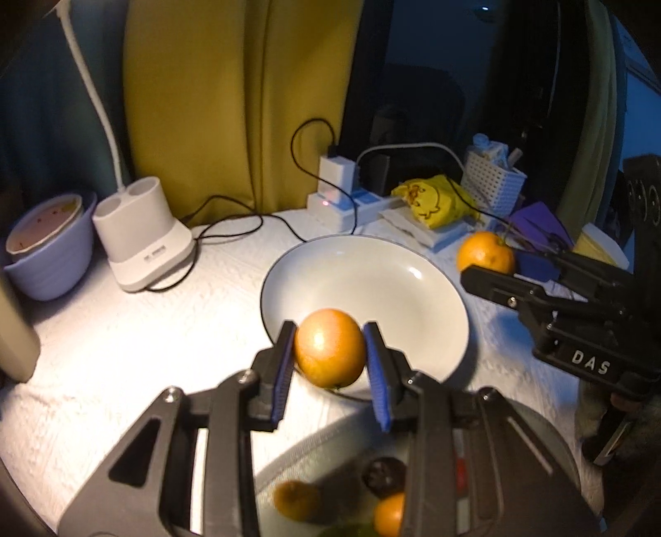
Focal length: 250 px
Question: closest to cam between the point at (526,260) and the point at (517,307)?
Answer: point at (517,307)

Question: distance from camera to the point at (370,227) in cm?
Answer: 34.2

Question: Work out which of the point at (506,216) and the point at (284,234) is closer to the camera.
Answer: point at (284,234)

